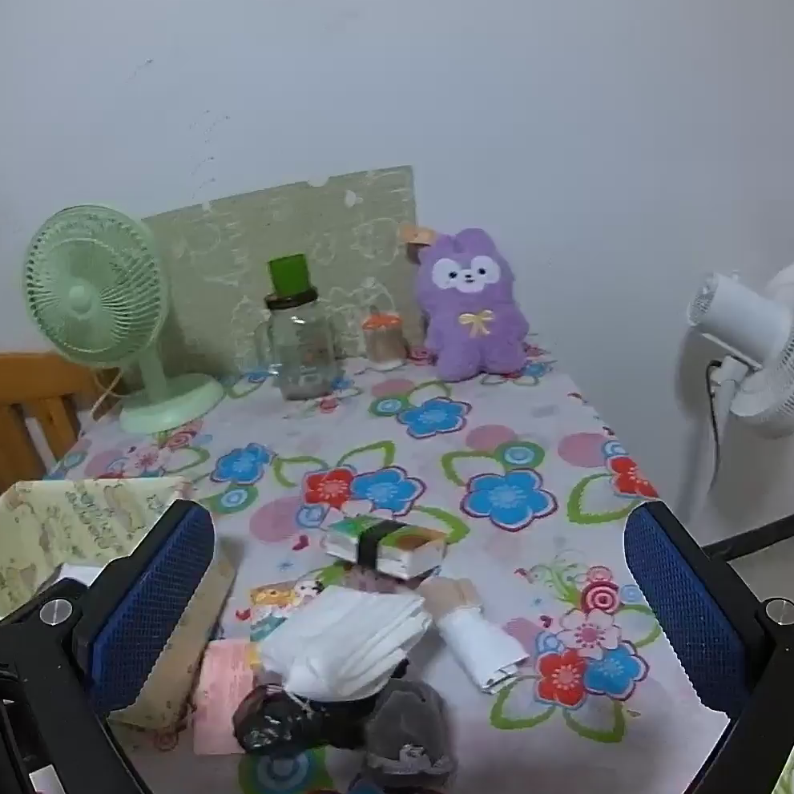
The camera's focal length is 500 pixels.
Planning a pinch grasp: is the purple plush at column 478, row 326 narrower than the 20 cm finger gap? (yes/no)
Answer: yes
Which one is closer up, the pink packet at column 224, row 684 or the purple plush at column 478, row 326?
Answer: the pink packet
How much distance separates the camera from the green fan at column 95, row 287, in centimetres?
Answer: approx. 49.5 cm
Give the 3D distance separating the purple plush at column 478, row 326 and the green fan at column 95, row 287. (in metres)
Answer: approx. 0.485 m
